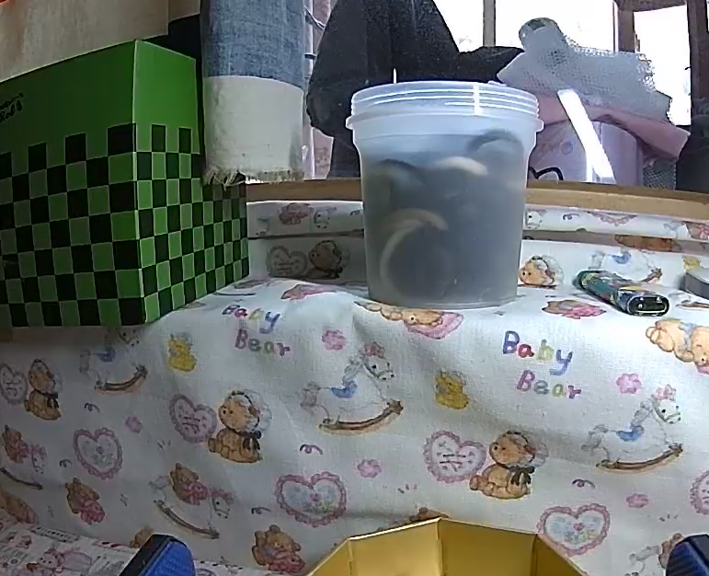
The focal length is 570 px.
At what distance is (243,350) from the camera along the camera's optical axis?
10.54 inches

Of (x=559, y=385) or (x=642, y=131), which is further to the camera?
(x=642, y=131)

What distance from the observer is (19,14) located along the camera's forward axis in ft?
1.147

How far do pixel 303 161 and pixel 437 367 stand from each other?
0.158 m

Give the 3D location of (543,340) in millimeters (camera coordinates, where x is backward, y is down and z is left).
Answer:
(-233, 22, -81)

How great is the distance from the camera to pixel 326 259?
1.202 feet

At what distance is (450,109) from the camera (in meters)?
0.245

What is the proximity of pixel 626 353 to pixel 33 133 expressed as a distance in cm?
30.3

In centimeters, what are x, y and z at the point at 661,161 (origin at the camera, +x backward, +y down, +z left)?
(-42.4, -11.7, -25.5)

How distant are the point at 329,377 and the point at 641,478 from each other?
156 millimetres

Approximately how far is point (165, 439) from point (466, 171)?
0.205m

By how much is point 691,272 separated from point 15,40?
0.509m

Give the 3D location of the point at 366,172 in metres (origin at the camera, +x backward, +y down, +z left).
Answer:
(-0.275, -0.057, -0.005)

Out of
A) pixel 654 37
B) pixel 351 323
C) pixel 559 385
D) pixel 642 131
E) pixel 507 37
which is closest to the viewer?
pixel 559 385

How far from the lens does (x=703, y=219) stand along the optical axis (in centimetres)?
35.7

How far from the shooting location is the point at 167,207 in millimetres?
270

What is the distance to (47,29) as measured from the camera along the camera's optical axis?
0.354m

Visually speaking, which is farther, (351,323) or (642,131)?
(642,131)

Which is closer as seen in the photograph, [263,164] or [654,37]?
[263,164]

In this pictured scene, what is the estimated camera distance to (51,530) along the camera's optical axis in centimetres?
31.0

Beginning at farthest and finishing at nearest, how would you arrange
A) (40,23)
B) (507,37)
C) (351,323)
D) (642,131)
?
(507,37)
(642,131)
(40,23)
(351,323)

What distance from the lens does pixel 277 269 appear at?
1.234ft

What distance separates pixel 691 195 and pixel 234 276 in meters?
0.330
